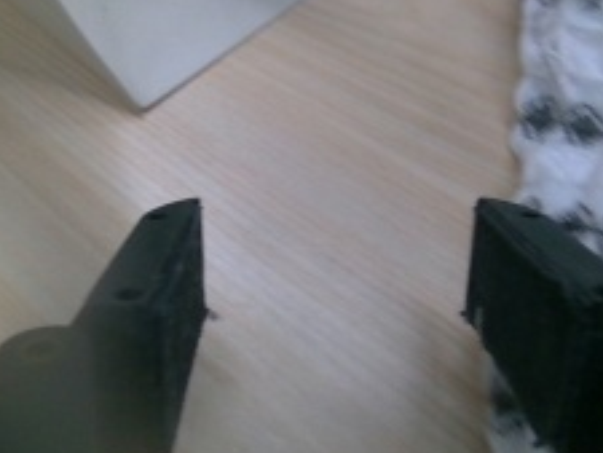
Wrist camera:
Q: What's the as-the-crow-flies distance from the spot at pixel 87,9 to the spot at pixel 175,282?
a: 128 millimetres
b: 241 millimetres
c: 67 millimetres
d: 36 millimetres
A: a
Q: In this picture, how far from the camera is the spot at pixel 419,62?
a: 161 millimetres
b: 80 millimetres
A: a
Q: whats closer to the camera the spot at pixel 175,282 or the spot at pixel 146,92
a: the spot at pixel 175,282
b: the spot at pixel 146,92
A: a
Q: How far is the spot at pixel 540,1 from me, looking through this camera?
a: 96 millimetres
b: 145 millimetres
c: 63 millimetres
d: 42 millimetres
A: b
Q: How far off is the spot at pixel 87,9 from whoever took this picture?
a: 171 millimetres
b: 82 millimetres
c: 356 millimetres
A: a
Q: Camera-to-spot at pixel 103,135 range?
a: 149 millimetres
b: 96 millimetres
c: 62 millimetres
d: 230 millimetres
A: a
Q: How far is the spot at pixel 148,62 from where the picture was taken?
a: 226 millimetres
b: 115 millimetres
c: 82 millimetres
d: 161 millimetres
A: d
